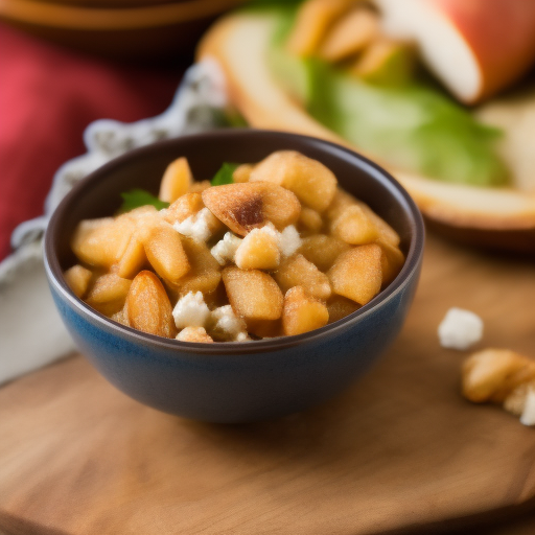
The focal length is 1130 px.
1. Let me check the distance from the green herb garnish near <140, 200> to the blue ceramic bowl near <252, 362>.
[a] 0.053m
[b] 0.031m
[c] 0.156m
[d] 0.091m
d
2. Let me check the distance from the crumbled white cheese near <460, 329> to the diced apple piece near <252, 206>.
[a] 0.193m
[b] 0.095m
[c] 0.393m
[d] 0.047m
b
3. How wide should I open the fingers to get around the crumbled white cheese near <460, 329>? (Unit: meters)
0.015m
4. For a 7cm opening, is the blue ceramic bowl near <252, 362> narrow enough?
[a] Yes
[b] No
b
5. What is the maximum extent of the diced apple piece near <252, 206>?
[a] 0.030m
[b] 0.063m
a
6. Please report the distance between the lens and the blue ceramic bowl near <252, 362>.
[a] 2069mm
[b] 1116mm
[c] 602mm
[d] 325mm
d
